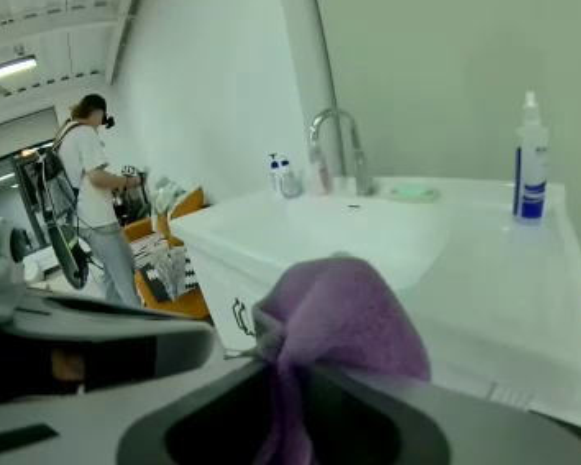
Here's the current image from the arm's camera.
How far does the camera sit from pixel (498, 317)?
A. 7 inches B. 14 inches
A.
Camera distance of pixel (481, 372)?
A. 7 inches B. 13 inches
A.
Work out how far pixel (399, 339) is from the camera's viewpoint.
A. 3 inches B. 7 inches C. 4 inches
C.
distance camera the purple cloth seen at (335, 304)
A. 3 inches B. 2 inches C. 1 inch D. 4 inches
D.
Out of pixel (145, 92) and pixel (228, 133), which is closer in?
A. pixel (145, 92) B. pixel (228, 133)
B.
